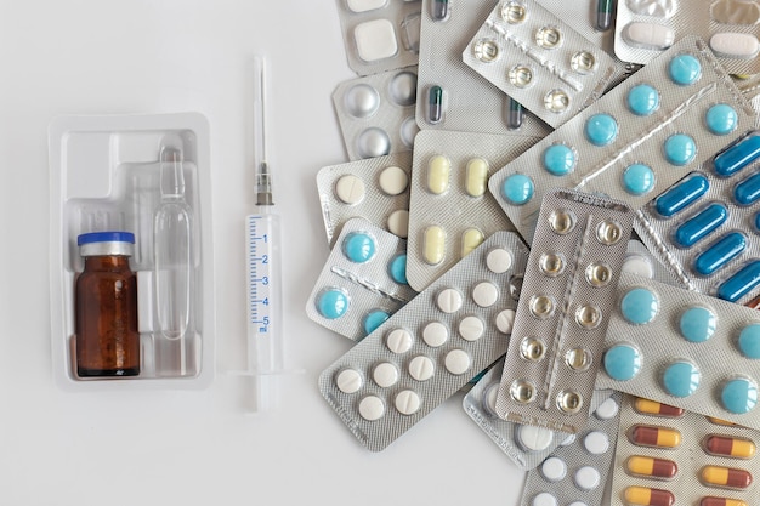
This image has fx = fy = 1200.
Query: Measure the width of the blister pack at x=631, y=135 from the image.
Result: 42 millimeters
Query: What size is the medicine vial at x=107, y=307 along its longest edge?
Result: 55 millimeters
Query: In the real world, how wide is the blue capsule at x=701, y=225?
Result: 8 millimeters
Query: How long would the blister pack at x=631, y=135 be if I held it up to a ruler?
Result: 99 millimeters
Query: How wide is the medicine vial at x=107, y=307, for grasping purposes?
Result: 23 millimeters
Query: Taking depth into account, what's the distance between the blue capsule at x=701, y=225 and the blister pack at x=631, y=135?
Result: 43 millimeters
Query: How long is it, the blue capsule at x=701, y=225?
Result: 22 millimeters
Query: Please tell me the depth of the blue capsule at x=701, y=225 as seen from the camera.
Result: 450 millimeters
